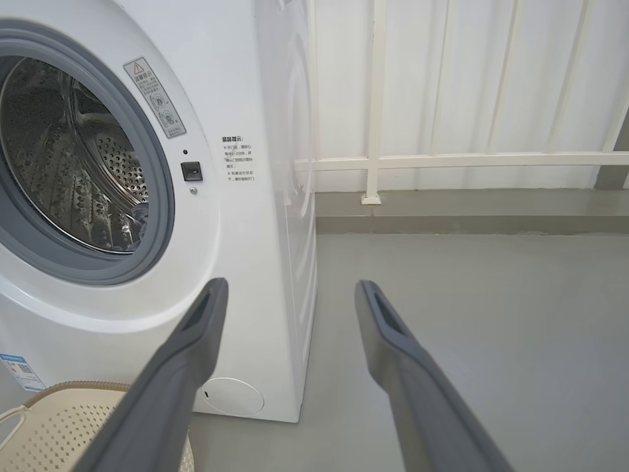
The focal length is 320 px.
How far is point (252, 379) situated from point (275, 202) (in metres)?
0.286

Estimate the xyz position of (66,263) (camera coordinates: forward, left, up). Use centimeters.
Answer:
(42.6, 35.9, -4.1)

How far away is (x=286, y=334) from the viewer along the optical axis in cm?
41.7

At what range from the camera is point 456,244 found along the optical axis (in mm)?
1023

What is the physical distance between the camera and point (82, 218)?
57.9cm

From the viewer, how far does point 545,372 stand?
0.615 metres

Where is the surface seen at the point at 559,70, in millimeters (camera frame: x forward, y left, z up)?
(963, -705, 477)

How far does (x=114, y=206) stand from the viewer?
0.645 m

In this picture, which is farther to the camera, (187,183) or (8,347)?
(8,347)

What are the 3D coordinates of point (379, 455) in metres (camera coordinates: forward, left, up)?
(0.491, -0.099, -0.333)

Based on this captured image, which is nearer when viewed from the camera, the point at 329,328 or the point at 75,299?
the point at 75,299

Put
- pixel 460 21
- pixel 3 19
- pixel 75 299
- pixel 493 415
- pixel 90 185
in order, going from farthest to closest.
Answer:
pixel 460 21, pixel 90 185, pixel 493 415, pixel 75 299, pixel 3 19

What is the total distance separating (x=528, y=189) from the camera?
3.883ft

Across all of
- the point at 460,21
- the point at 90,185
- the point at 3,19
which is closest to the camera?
the point at 3,19

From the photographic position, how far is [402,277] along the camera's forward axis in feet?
2.877

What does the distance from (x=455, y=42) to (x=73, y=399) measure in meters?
1.215

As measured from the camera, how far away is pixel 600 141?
1.053 meters

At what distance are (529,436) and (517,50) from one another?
970 millimetres

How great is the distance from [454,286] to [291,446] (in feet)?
1.803

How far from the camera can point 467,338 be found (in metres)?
0.691

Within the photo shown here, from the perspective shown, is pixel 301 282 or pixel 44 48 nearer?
pixel 44 48

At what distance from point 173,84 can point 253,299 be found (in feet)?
0.826

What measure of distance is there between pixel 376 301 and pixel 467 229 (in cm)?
105.1
